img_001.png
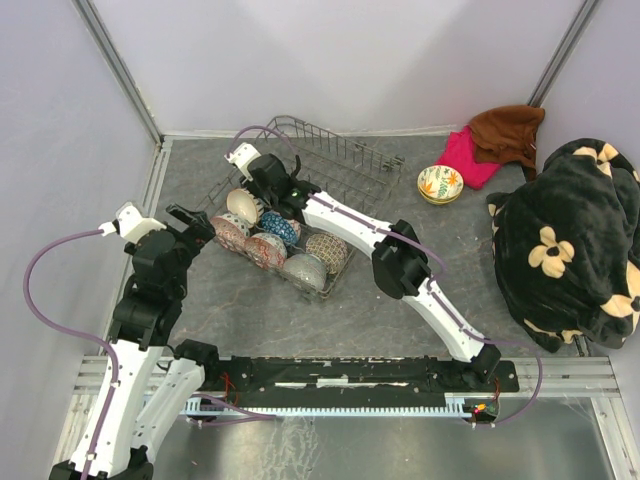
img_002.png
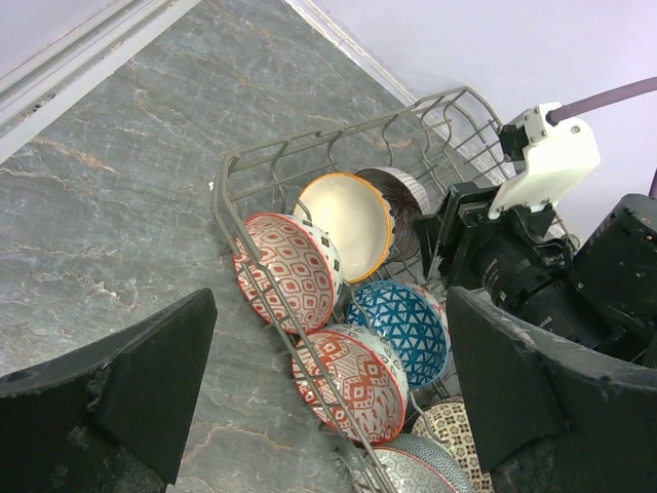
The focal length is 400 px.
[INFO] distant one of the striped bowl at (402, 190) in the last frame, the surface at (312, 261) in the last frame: the striped bowl at (402, 190) in the last frame
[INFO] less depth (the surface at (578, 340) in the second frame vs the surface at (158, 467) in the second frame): the surface at (158, 467) in the second frame
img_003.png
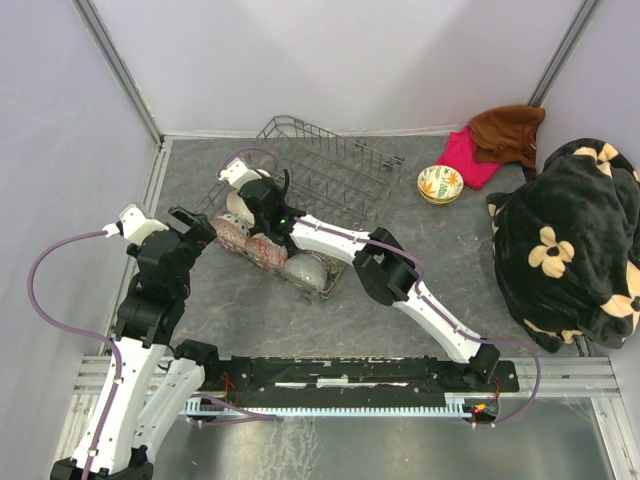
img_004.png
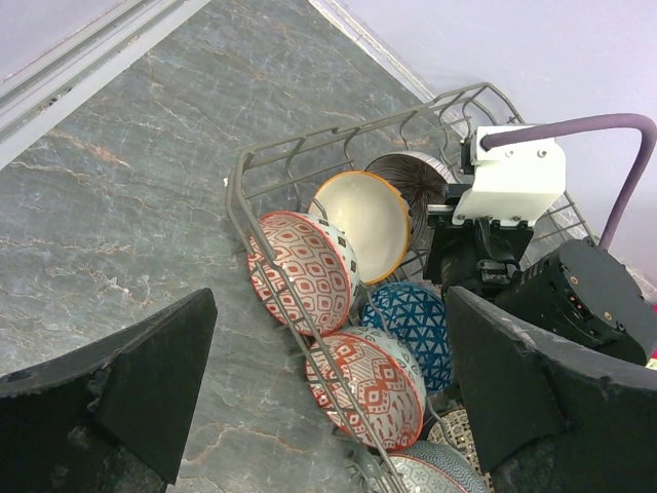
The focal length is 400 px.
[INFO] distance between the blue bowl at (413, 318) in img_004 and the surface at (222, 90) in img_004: 33.0 centimetres
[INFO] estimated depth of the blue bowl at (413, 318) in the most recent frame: 37.7 centimetres
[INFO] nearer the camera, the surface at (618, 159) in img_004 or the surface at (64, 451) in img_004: the surface at (64, 451) in img_004
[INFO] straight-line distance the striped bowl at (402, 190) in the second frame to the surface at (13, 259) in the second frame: 35.2 centimetres
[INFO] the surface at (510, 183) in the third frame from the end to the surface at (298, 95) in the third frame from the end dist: 35.5 centimetres
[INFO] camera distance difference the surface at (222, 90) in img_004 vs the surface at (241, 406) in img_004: 10.0 centimetres
